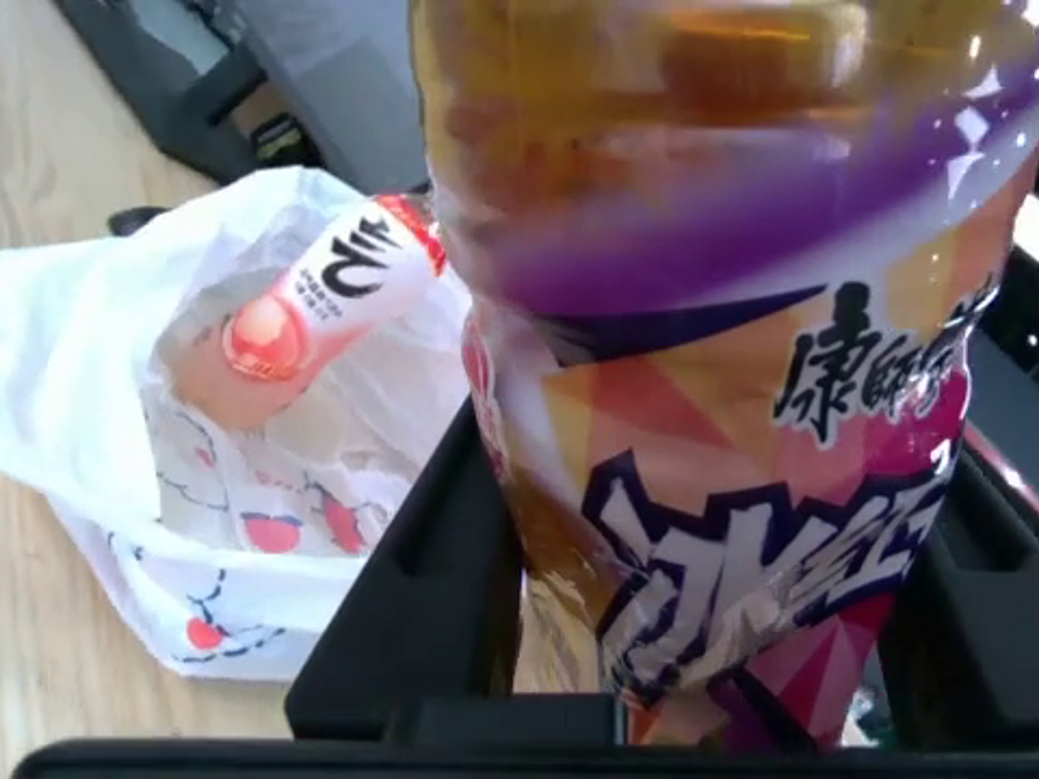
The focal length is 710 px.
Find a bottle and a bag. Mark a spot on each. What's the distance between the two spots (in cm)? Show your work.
Bottle: at (243, 368), depth ≈ 40.1 cm
Bag: at (226, 522), depth ≈ 35.5 cm
Gap across the image ≈ 8.0 cm
Depth gap = 40.1 − 35.5 = 4.6 cm
Distance = √(gap across the image² + depth gap²) = √(8.0² + 4.6²) = 9.2 cm
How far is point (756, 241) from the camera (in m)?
0.06
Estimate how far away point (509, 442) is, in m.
0.08
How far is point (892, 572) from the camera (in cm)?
8.0
